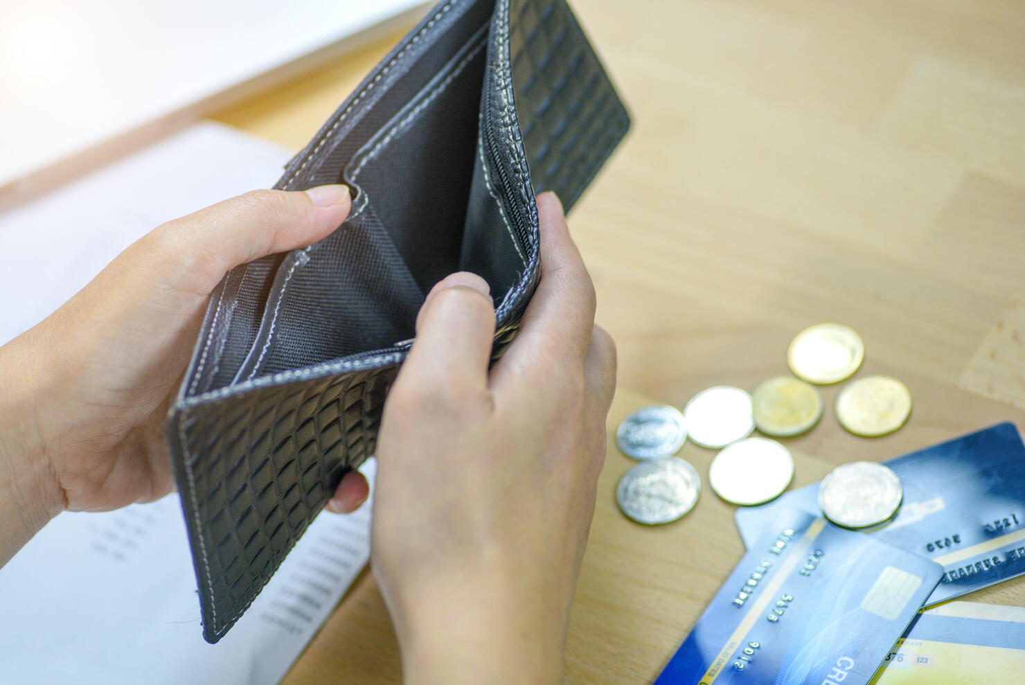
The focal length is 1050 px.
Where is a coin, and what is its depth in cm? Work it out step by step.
Location: (658, 490)
Endpoints: (616, 501), (700, 479)
Size in pixels = √((700 − 616)² + (501 − 479)²) = 87 px
True size ≈ 2.1 cm
Depth = focal length × true size / size in pixels = 1050 × 2.1 / 87 = 25.3 cm
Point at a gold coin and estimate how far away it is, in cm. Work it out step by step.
Location: (825, 353)
Endpoints: (786, 360), (864, 347)
Size in pixels = √((864 − 786)² + (360 − 347)²) = 79 px
True size ≈ 2.0 cm
Depth = focal length × true size / size in pixels = 1050 × 2.0 / 79 = 26.6 cm
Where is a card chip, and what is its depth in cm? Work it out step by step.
Location: (890, 593)
Endpoints: (869, 612), (912, 573)
Size in pixels = √((912 − 869)² + (612 − 573)²) = 58 px
True size ≈ 1.2 cm
Depth = focal length × true size / size in pixels = 1050 × 1.2 / 58 = 21.7 cm
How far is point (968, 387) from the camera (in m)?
0.26
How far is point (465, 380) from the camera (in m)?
0.19
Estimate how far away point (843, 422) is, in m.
0.26
